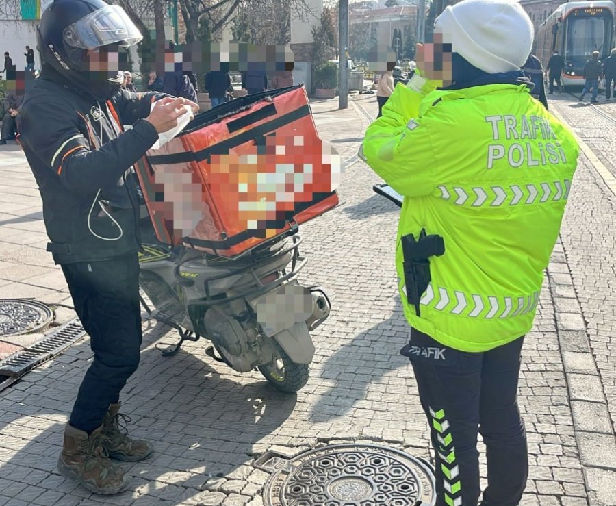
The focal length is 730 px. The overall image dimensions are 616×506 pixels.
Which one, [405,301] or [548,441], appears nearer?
[405,301]

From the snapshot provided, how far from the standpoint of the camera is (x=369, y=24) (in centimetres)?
7131

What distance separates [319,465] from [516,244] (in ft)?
5.33

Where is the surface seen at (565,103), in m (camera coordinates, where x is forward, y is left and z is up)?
(24.28, -8.60, 5.00)

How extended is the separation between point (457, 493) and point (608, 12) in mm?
29040

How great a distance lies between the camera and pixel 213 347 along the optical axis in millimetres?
4578

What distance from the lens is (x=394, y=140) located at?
2.44m

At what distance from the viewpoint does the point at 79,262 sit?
323 centimetres

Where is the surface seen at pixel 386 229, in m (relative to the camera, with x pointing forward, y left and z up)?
(7.95, -0.86, 0.26)

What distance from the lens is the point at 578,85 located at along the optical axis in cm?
2789

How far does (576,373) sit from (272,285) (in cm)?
194

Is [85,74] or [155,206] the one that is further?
[155,206]

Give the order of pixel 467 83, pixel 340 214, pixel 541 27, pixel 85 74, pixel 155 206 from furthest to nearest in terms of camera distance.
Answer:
1. pixel 541 27
2. pixel 340 214
3. pixel 155 206
4. pixel 85 74
5. pixel 467 83

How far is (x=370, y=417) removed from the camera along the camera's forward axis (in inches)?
156

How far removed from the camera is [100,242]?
10.6ft

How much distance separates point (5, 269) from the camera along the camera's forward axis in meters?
6.48

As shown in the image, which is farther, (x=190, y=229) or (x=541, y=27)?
(x=541, y=27)

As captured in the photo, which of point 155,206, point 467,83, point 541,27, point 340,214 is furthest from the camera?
point 541,27

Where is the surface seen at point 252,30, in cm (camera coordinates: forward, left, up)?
(2934, 222, 897)

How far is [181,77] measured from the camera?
9.77 m

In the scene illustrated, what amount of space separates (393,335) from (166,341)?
1576 mm

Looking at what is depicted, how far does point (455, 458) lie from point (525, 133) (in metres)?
1.18

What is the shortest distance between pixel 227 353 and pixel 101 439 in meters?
0.81
